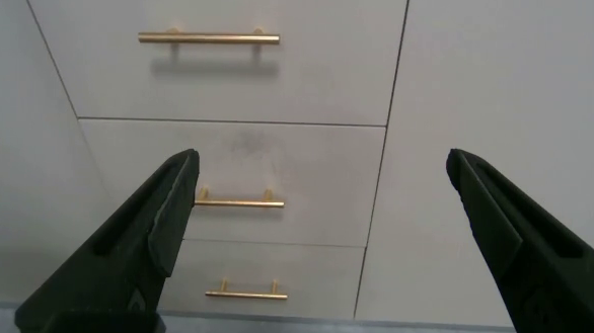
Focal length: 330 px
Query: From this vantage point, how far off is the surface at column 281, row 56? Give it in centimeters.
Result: 37.6 cm
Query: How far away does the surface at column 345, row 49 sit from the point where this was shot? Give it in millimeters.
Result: 369 mm
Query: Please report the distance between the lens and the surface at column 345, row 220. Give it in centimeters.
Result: 54.6 cm
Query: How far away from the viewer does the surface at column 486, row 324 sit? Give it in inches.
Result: 29.4 in
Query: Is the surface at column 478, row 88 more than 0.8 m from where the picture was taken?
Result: No
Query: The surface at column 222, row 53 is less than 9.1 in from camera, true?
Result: No
